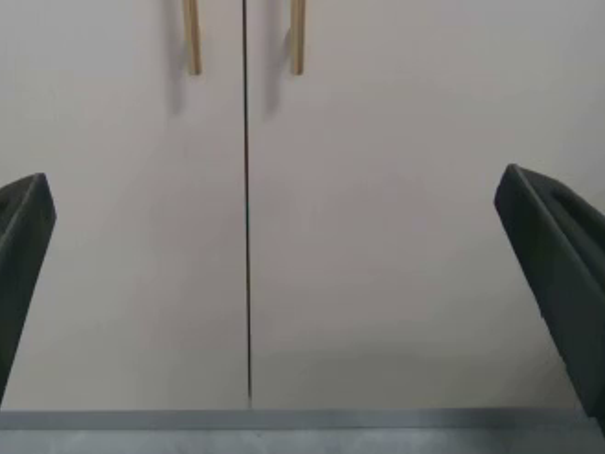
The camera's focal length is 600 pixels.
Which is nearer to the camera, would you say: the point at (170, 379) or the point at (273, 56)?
the point at (273, 56)

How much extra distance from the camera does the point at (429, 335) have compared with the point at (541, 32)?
roughly 212 mm

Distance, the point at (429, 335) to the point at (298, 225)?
roughly 230 mm

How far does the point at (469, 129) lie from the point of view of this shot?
roughly 543 mm

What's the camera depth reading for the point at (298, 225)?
roughly 587 mm

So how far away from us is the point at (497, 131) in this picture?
roughly 548 mm

